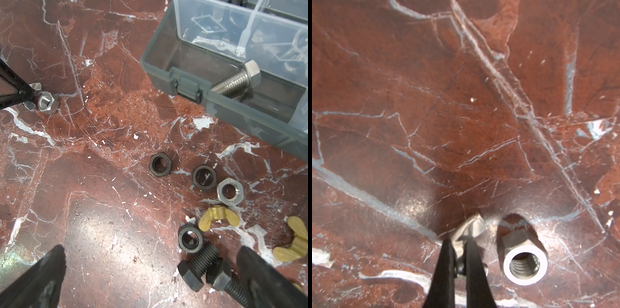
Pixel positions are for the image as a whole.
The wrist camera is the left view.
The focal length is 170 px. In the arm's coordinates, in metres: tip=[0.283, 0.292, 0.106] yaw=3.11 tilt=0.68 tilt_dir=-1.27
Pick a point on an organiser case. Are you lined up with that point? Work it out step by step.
Organiser case: pixel (282, 127)
Going straight down, the gripper lands at: (170, 221)
Offset right in the picture ≈ 0.094 m
Offset up in the picture ≈ 0.075 m
Picture right, in the arm's axes = (cos(yaw), sin(yaw)) = (cos(3.11), sin(3.11)) = (-1.000, 0.032)
Picture up, in the arm's axes = (-sin(yaw), cos(yaw)) = (-0.032, -1.000)
Move = offset right × picture right + offset up × picture up = 0.094 × (-1.000, 0.032) + 0.075 × (-0.032, -1.000) = (-0.096, -0.072) m
New position = tip + move = (0.283, 0.292) + (-0.096, -0.072) = (0.187, 0.220) m
Length of the move = √((-0.096)² + (-0.072)²) = 0.120 m
Lined up (within 0.02 m)? 0.120 ≥ 0.02, so no
